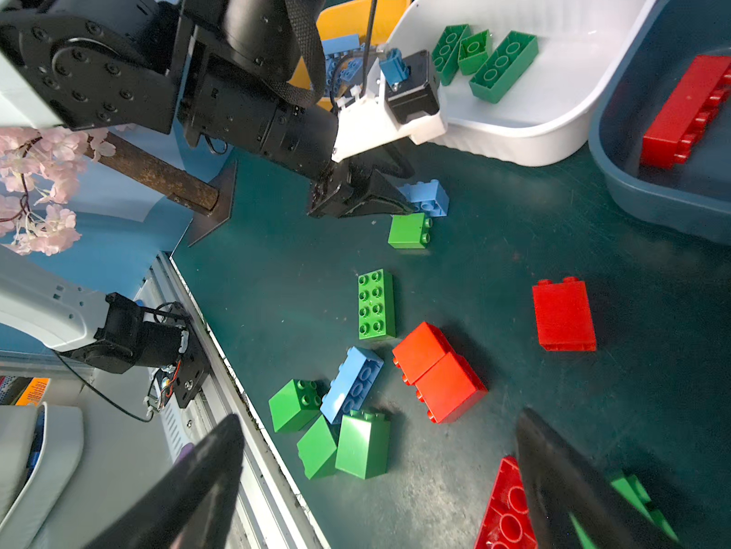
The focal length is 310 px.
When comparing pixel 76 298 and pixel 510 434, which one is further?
pixel 76 298

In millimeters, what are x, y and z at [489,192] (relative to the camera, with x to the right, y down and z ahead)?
(120, -75, 292)

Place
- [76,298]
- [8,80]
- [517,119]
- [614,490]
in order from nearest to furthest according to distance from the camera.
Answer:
[614,490]
[8,80]
[517,119]
[76,298]

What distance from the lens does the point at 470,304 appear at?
0.272m

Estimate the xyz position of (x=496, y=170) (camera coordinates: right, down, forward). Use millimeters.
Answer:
(129, -96, 294)

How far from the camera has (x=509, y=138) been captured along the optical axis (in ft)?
0.762

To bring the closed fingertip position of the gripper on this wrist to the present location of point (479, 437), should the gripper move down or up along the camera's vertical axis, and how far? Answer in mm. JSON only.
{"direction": "down", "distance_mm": 71}

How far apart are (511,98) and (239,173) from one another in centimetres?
52.3

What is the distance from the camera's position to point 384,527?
26.3cm

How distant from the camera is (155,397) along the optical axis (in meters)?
0.533

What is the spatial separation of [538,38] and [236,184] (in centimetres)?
54.2

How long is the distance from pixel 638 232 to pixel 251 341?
0.433m

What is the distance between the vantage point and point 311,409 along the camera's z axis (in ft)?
1.045

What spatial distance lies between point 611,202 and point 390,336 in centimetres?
20.8

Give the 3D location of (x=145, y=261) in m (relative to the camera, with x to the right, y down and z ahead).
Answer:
(-0.518, -0.030, 0.734)

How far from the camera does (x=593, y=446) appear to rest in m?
0.201

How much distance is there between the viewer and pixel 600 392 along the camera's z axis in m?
0.206

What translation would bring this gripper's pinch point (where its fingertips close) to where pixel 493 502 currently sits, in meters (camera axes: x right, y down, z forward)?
(0.082, 0.093, 0.109)

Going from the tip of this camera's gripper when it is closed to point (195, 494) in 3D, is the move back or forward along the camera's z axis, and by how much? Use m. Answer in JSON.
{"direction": "back", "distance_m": 0.021}

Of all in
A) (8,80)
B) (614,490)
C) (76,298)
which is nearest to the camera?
(614,490)

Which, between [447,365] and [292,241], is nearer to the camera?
[447,365]

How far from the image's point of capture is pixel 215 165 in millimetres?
706

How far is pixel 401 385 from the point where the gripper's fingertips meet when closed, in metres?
0.201

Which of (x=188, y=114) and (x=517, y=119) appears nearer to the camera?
(x=188, y=114)

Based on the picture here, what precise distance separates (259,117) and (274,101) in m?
0.015

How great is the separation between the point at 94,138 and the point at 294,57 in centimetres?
45.1

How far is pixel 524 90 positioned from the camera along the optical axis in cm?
30.1
